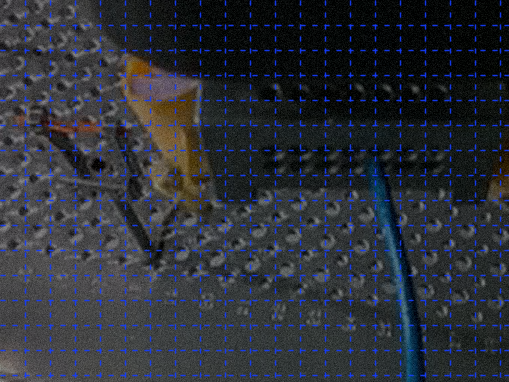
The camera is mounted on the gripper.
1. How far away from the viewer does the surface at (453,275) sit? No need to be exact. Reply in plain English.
About 45 centimetres.
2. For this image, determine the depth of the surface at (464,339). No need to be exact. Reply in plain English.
It's about 44 centimetres away.
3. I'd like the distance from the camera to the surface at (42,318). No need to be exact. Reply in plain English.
About 45 centimetres from the camera.
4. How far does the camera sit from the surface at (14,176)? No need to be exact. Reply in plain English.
Close to 48 centimetres.
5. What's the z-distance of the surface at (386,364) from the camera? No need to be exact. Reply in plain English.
Around 43 centimetres.
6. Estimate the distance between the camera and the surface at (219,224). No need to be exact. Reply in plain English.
Approximately 47 centimetres.
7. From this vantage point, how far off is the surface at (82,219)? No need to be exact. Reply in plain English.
It's about 47 centimetres away.
